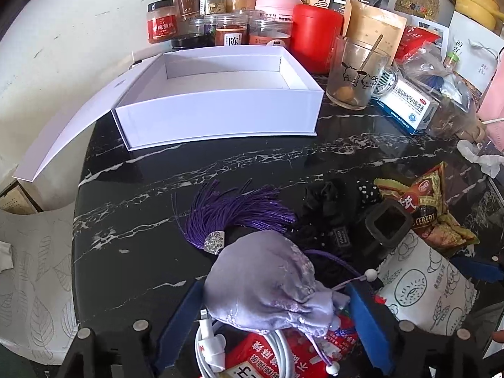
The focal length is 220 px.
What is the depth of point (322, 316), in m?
0.092
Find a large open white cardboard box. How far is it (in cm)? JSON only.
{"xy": [221, 93], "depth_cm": 18.1}
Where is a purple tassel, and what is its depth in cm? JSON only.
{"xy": [238, 210], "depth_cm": 17.7}
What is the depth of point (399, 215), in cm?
14.2
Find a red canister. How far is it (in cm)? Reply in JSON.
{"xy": [315, 32], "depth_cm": 30.1}
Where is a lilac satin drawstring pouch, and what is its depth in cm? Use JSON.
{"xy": [263, 285], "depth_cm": 9.6}
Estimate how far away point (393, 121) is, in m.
0.314
